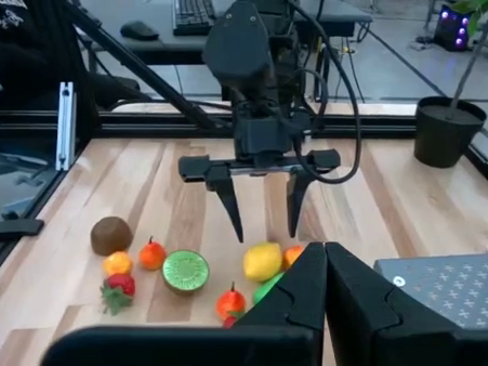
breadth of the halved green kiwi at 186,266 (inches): 2.0
